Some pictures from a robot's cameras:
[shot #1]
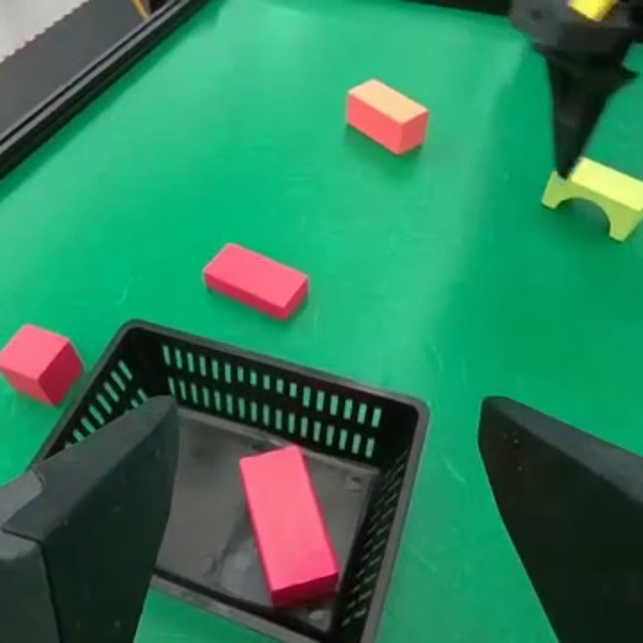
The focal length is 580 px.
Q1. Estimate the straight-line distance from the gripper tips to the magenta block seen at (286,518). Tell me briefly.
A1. About 17.4 cm straight-line.

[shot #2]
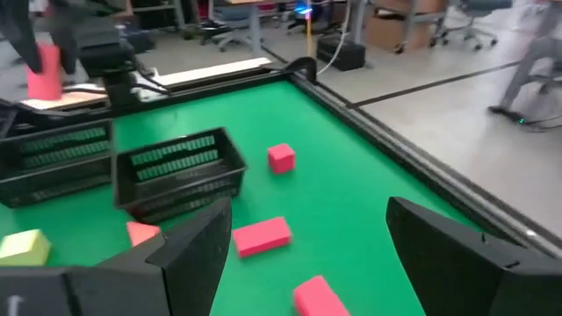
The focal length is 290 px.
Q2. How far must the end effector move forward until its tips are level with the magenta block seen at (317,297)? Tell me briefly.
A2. About 8.8 cm.

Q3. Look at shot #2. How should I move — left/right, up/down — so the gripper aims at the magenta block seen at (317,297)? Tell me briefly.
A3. Shift 1.9 cm to the right and 13.8 cm down.

